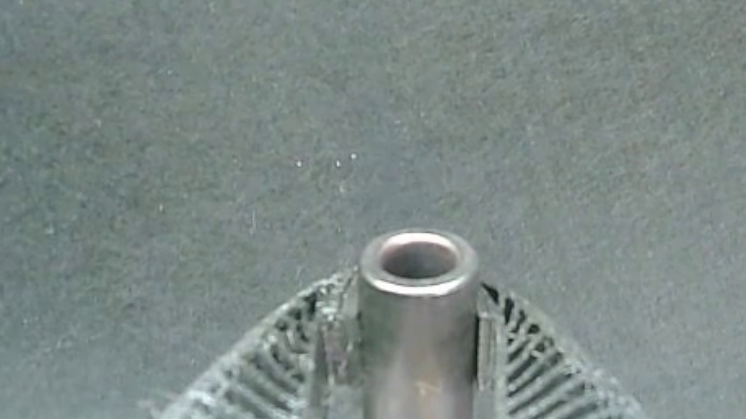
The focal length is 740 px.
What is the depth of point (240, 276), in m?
0.237
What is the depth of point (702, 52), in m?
0.266
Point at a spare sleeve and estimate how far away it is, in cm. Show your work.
Position in the image: (419, 372)
Endpoints: (357, 350), (476, 354)
Size in the image = sqrt((476 - 357)^2 + (354 - 350)^2) = 119 px
Actual size: about 2.0 cm
Distance = focal length * actual size / size in the image = 740 * 2.0 / 119 = 12.4 cm
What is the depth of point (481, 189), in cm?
25.2
